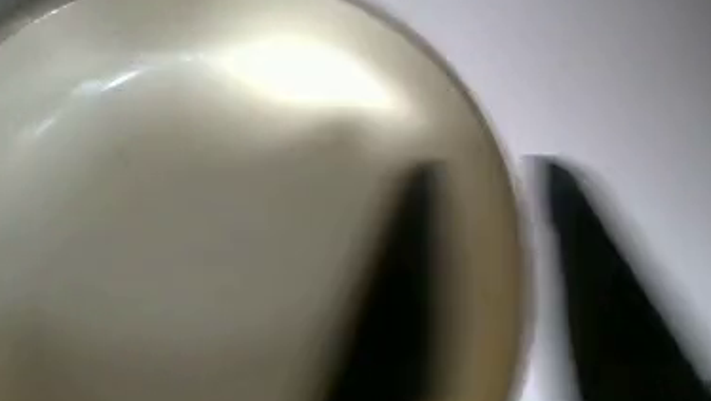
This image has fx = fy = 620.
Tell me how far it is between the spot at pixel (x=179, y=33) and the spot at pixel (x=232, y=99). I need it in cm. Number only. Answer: 1.9
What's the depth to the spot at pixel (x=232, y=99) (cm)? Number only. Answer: 15.3
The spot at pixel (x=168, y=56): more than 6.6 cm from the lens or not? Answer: Yes.
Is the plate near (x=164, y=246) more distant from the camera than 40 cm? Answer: No.
